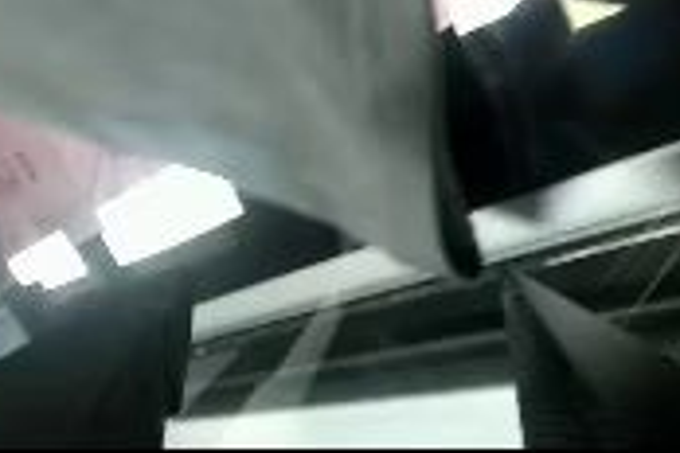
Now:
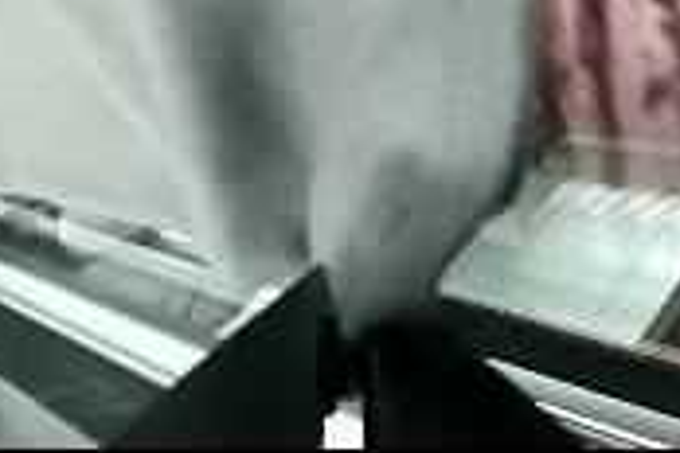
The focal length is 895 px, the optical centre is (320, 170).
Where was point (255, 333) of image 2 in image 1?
on the gripper
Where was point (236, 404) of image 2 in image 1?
on the gripper
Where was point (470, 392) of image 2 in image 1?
on the gripper
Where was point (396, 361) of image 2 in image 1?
on the gripper
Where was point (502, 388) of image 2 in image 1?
on the gripper
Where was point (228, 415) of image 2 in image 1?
on the gripper
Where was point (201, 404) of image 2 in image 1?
on the gripper
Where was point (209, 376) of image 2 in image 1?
on the gripper
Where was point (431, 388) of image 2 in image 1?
on the gripper
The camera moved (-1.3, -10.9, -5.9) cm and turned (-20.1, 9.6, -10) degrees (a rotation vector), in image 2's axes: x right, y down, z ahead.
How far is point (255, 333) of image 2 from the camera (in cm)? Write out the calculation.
Match in image 1: it moves with the camera, so can't triangulate
Depth by eye: about 13.0 cm
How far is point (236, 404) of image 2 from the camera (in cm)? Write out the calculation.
Match in image 1: it moves with the camera, so can't triangulate
Depth by eye: about 10.6 cm
